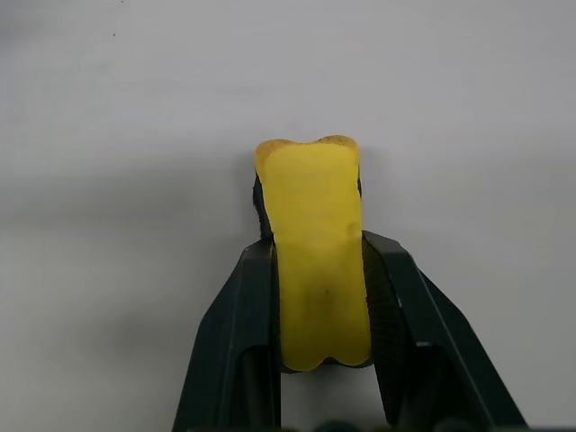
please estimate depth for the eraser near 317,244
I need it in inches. The eraser near 317,244 sits about 3.5 in away.
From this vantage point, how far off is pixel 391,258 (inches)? Maybe 3.0 in.
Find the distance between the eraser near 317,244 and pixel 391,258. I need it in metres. It's about 0.020 m.
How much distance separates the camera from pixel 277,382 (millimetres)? Estimated at 67 mm.
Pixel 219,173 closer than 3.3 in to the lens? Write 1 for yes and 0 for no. 0
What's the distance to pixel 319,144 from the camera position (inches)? I'd say 3.9 in.
